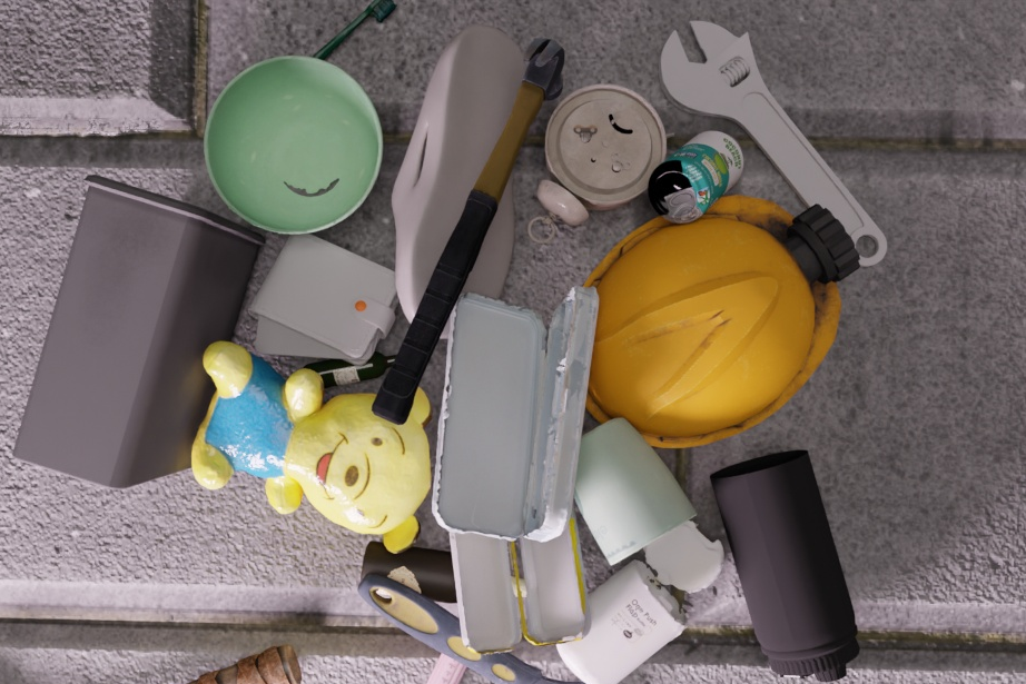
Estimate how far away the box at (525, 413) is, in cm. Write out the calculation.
Edges: (575, 287), (541, 542)
True size parallel to the image plane ≈ 21.0 cm
Apparent size = √((575 - 541)² + (542 - 287)²) = 257 px
Focal length ≈ 1020 px
Distance = focal length · true size / apparent size = 1020 · 21.0 / 257 = 83.3 cm
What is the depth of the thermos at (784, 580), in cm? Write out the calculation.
Edges: (757, 457), (822, 681)
True size parallel to the image plane ≈ 20.2 cm
Apparent size = √((822 - 757)² + (681 - 457)²) = 233 px
Distance = focal length · true size / apparent size = 1020 · 20.2 / 233 = 88.4 cm
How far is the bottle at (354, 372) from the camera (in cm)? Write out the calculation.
Edges: (303, 367), (394, 356)
True size parallel to the image plane ≈ 8.3 cm
Apparent size = √((394 - 303)² + (367 - 356)²) = 92 px
Distance = focal length · true size / apparent size = 1020 · 8.3 / 92 = 92.0 cm
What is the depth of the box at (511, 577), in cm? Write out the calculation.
Edges: (457, 594), (585, 581)
True size parallel to the image plane ≈ 11.1 cm
Apparent size = √((585 - 457)² + (594 - 581)²) = 129 px
Distance = focal length · true size / apparent size = 1020 · 11.1 / 129 = 87.8 cm
